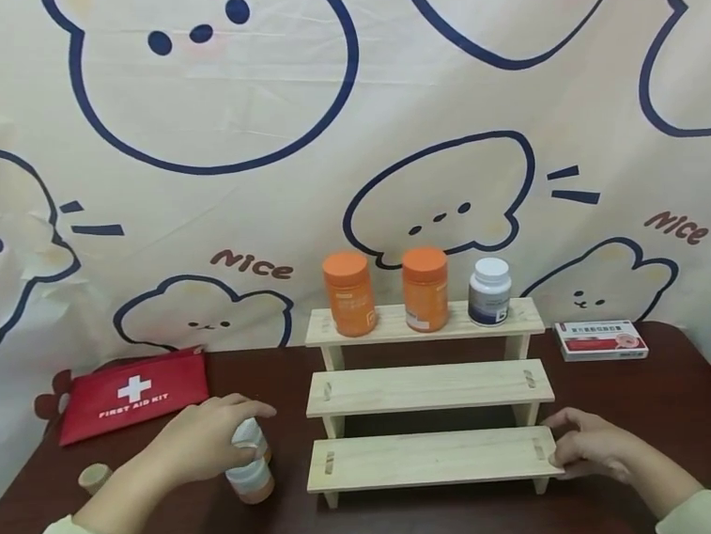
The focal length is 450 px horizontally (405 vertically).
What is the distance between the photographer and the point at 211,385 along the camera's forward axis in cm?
74.0

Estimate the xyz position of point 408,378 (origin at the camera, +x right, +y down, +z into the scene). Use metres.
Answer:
(0.067, 0.154, 0.557)

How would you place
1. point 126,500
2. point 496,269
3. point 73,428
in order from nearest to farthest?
1. point 126,500
2. point 496,269
3. point 73,428

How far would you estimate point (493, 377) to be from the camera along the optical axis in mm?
543

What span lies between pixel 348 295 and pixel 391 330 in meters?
0.09

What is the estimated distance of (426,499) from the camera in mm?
546

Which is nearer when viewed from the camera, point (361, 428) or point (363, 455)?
point (363, 455)

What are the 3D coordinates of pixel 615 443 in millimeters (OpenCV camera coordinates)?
(264, 200, 426)

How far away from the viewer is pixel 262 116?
0.49m

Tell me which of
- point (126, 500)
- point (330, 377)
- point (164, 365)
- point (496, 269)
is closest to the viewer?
point (126, 500)

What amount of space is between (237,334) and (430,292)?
0.39m

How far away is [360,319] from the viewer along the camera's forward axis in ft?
1.76

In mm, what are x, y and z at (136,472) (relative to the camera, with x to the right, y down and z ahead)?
(-177, 187, 396)

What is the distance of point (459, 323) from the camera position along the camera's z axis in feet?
1.79

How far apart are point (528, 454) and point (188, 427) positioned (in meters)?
0.37

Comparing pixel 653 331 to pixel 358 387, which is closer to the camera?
pixel 358 387

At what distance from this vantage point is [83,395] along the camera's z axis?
72.0cm

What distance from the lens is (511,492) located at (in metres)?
0.53

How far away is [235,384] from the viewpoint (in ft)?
2.44

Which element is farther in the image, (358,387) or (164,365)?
(164,365)

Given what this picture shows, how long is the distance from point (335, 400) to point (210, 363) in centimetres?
31.5

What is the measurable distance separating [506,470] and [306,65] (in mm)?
530

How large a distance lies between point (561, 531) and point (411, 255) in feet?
1.33
